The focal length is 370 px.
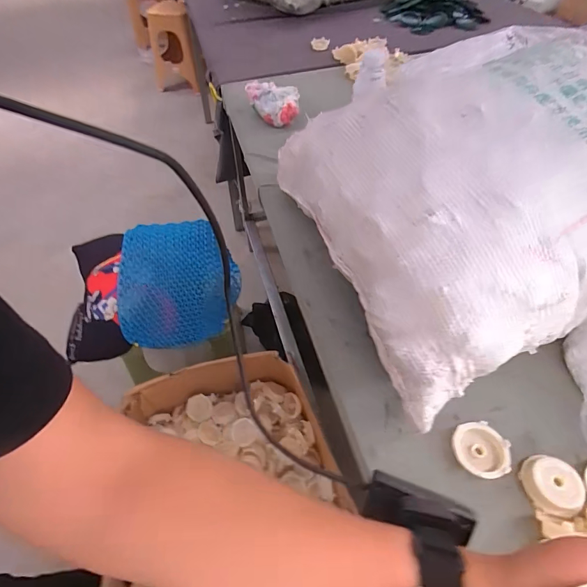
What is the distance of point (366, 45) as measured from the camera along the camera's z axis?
3.509 ft

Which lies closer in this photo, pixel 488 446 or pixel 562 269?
pixel 562 269

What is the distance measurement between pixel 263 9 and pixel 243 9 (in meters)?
0.126

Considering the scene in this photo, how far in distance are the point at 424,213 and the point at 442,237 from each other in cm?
3.1

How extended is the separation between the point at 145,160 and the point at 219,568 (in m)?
2.210

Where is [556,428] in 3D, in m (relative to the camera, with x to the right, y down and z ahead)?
(0.316, 0.161, 0.469)

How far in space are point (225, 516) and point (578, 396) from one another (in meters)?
0.477

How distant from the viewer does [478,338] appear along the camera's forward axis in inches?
14.97

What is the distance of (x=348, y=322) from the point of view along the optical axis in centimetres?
56.0

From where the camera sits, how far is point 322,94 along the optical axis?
1102 mm

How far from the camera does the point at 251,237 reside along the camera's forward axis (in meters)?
1.547

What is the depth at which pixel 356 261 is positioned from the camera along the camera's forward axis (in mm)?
467

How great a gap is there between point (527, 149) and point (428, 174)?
0.319 feet

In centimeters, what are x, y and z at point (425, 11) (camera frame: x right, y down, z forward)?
(44.4, -95.9, 124.2)

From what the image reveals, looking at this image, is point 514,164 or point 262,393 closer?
point 514,164

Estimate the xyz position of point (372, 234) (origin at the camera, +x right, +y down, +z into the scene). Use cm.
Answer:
(9.1, -7.0, 43.2)

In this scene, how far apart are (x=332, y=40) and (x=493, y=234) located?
4.173 ft

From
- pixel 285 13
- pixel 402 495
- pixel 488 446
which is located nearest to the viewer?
pixel 402 495

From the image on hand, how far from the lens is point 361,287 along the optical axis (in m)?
0.460

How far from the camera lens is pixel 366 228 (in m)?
0.442

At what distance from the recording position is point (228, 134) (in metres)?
1.195

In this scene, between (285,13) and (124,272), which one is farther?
(285,13)

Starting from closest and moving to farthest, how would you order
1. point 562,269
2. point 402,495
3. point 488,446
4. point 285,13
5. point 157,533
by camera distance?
point 157,533
point 402,495
point 562,269
point 488,446
point 285,13
